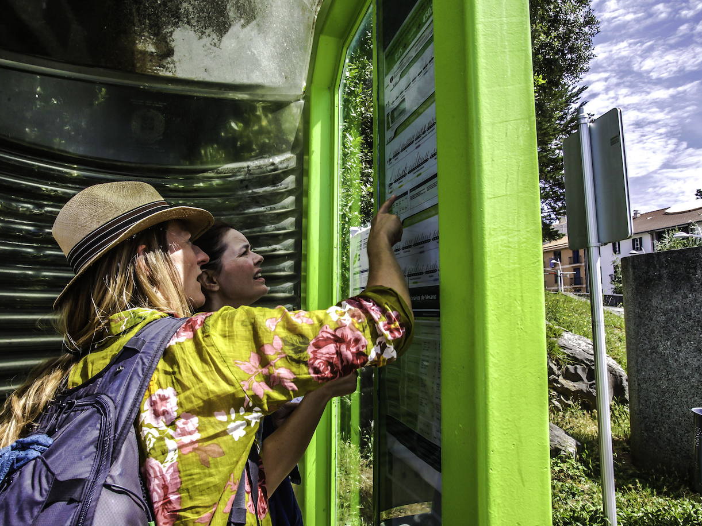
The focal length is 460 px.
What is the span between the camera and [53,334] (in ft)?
6.65

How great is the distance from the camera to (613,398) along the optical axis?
21.6ft

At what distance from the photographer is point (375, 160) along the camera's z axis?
4.78 ft

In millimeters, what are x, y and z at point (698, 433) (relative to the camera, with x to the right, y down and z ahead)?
(2405, 1181, 3283)

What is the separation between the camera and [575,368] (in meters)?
6.56

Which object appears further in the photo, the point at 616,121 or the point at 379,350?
the point at 616,121

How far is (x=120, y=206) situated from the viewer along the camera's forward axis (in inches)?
48.6

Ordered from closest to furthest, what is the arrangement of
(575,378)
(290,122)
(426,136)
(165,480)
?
(165,480), (426,136), (290,122), (575,378)

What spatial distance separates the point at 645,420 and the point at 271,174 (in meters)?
4.62

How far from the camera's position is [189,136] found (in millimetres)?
2257

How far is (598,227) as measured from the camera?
109 inches

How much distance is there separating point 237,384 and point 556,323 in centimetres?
831

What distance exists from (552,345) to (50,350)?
20.8 ft

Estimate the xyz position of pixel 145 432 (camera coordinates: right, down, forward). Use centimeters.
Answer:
(-39, 32, 86)

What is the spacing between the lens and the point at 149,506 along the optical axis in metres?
0.85

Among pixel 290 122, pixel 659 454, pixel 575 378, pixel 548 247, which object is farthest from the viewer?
pixel 548 247

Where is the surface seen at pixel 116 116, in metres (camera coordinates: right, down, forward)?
(-1.11, -0.69, 2.14)

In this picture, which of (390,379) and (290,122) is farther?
(290,122)

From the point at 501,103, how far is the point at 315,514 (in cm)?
184

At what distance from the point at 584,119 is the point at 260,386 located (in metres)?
2.86

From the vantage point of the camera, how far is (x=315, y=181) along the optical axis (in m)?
2.06

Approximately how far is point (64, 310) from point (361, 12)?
4.70 ft

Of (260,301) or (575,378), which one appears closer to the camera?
(260,301)
